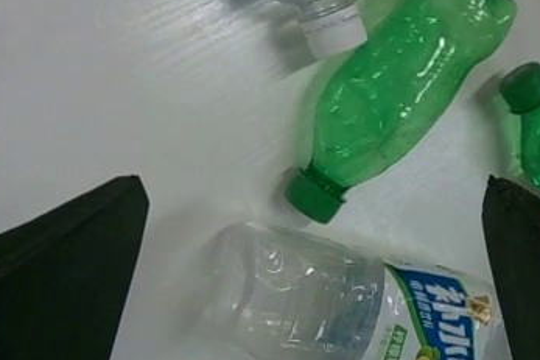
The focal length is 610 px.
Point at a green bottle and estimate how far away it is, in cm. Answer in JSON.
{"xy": [448, 22], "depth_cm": 31.7}
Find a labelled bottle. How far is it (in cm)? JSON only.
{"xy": [301, 301], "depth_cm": 29.1}
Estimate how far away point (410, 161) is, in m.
0.375
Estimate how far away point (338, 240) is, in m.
0.359
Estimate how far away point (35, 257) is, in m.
0.098
